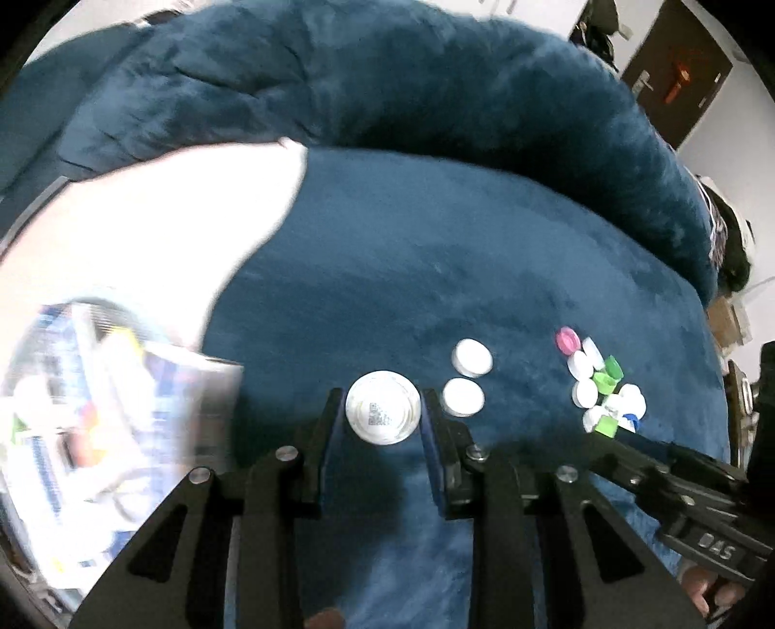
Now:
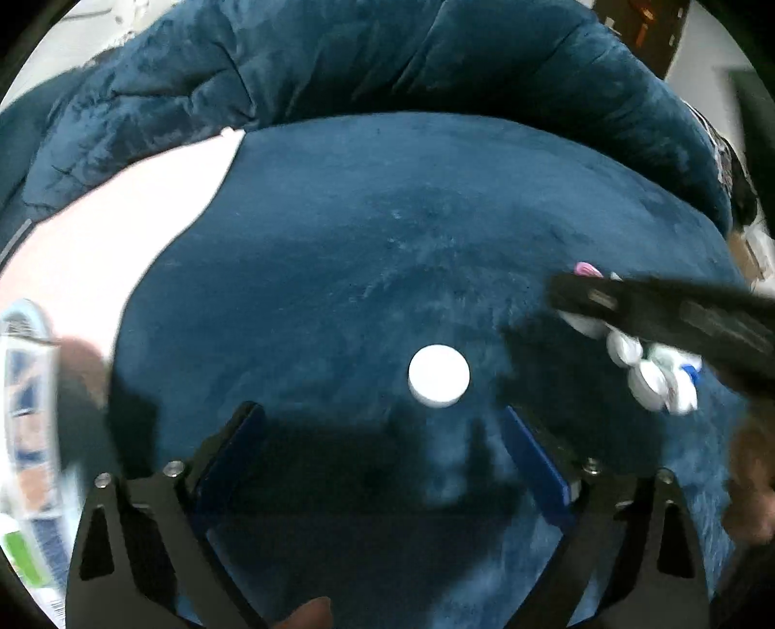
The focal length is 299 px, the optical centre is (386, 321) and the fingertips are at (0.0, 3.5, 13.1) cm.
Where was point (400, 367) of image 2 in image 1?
[437, 390]
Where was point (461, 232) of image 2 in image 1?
[484, 292]
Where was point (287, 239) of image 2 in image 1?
[351, 272]
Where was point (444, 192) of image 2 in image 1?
[475, 252]
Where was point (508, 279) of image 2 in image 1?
[512, 335]
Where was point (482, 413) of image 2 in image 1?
[482, 429]
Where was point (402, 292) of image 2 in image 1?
[440, 336]
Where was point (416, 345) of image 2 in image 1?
[448, 376]
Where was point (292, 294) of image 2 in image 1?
[358, 324]
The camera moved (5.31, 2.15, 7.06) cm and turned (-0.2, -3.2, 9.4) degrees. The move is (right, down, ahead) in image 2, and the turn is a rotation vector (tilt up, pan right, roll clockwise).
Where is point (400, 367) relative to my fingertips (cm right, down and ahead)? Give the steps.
In image 1: (437, 390)
Lens distortion: small
Corrected for the turn = (437, 390) rotated by (0.2, 3.2, -9.4) degrees = (465, 379)
Parallax in x = 465 - 400 = 65 px
Pixels from centre = 465 - 386 = 79 px
Depth = (focal length * move right - pixels from centre * move ahead) / parallax = (299 * 5.31 - 79 * 7.06) / 65 = (1587.69 - 557.74) / 65 = 1029.95 / 65 = 15.8 cm
Right of the camera = (x - centre x) * depth / focal length = (400 - 386) * 15.8 / 299 = 0.7 cm
Down from the camera = (y - centre y) * depth / focal length = (367 - 321) * 15.8 / 299 = 2.4 cm
Offset = (right, down, depth) - fingertips = (0.7, 2.4, 15.8) - (0.0, 3.5, 13.1) = (0.7, -1.1, 2.7) cm
Between the fingers? no
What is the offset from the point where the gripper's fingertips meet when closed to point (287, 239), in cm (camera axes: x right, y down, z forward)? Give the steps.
In image 1: (351, 272)
Lens distortion: too large to triangulate
Depth ≈ 21.1 cm
Right of the camera ≈ -7.5 cm
Down from the camera ≈ -6.2 cm
Offset = (right, down, depth) - fingertips = (-7.5, -6.2, 21.1) - (0.0, 3.5, 13.1) = (-7.5, -9.7, 8.0) cm
Between the fingers? no
